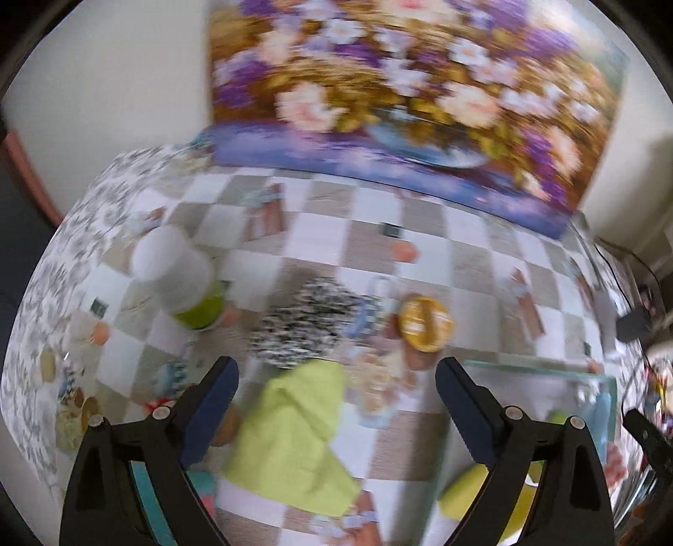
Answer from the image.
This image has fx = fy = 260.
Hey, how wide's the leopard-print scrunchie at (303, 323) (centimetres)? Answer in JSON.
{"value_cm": 5.4}
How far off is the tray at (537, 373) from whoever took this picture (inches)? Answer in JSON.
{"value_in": 7.9}
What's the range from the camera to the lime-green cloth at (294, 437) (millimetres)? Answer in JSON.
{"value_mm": 187}
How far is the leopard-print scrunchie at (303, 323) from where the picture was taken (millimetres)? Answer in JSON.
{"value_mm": 212}
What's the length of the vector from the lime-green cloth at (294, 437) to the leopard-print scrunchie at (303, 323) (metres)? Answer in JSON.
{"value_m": 0.098}
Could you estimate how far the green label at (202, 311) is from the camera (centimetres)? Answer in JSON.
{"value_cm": 19.6}
